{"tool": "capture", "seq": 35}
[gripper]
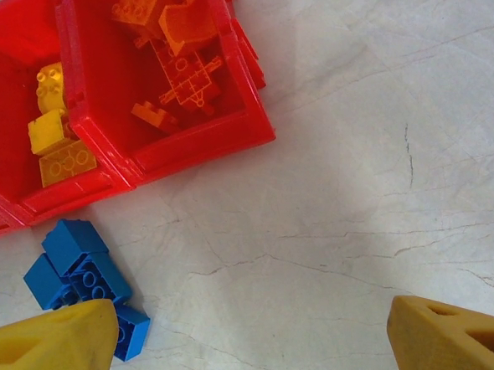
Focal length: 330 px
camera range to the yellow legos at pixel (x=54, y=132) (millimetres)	292
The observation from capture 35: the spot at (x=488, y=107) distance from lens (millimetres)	215
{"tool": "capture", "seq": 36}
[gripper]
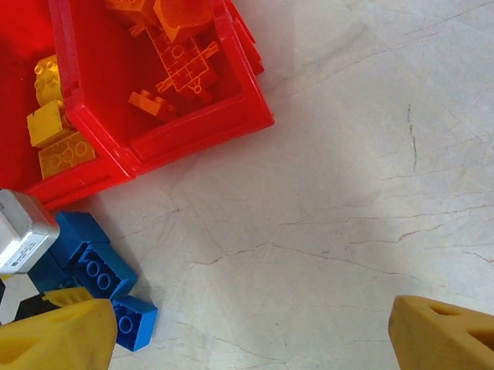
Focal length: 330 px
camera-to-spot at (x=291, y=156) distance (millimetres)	248
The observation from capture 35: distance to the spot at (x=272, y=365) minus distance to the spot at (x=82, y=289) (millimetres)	-42
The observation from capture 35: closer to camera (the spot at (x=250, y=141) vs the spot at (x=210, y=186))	spot at (x=250, y=141)
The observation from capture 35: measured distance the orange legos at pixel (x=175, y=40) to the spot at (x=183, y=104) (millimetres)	48
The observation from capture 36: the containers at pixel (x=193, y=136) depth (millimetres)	231
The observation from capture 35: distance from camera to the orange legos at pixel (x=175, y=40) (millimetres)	251
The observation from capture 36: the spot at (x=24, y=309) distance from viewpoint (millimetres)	220
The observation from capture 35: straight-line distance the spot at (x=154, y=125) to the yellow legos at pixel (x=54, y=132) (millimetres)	106
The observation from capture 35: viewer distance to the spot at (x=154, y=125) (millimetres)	257
